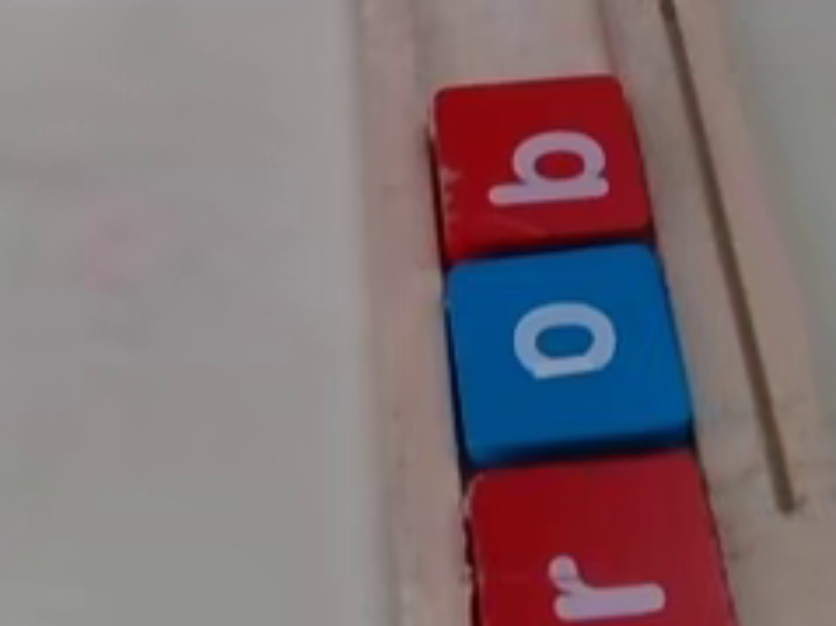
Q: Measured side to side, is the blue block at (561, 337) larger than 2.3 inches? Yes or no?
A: No.
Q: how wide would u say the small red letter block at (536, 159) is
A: 1.2 inches.
